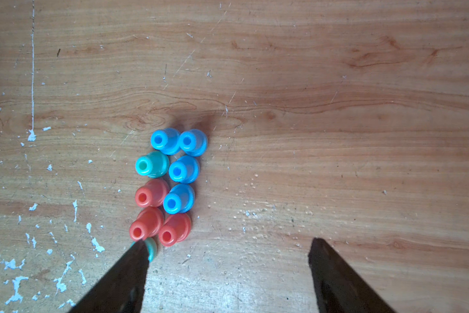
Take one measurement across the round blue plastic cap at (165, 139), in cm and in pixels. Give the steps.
Physical size ≈ 2.3 cm
Edges: (165, 129), (165, 154)
Size in the image = 154 − 129 = 25 px
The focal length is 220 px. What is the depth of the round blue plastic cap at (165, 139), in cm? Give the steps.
Distance = focal length × physical size / size in the image = 220 × 2.3 / 25 = 20.2 cm
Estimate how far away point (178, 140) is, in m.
0.216
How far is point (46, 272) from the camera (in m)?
0.235
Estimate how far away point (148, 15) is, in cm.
25.7
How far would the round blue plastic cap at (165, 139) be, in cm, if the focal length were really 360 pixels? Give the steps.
Distance = focal length × physical size / size in the image = 360 × 2.3 / 25 = 33.1 cm
